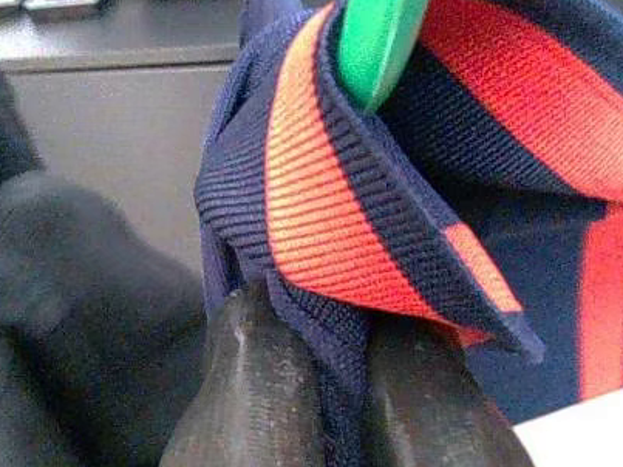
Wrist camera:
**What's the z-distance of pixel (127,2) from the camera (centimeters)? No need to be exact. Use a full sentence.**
The range from the camera to pixel (127,2) is 77 centimeters.

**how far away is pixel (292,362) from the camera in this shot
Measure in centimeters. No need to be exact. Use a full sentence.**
The estimated depth of pixel (292,362) from the camera is 6 centimeters.

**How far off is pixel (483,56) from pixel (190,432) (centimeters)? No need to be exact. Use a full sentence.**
The real-world distance between pixel (190,432) and pixel (483,56) is approximately 5 centimeters.

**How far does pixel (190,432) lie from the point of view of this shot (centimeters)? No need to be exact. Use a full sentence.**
From where the picture was taken, pixel (190,432) is about 6 centimeters away.

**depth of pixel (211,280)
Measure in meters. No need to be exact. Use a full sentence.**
The camera is separated from pixel (211,280) by 0.10 meters.

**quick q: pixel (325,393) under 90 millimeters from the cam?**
Yep

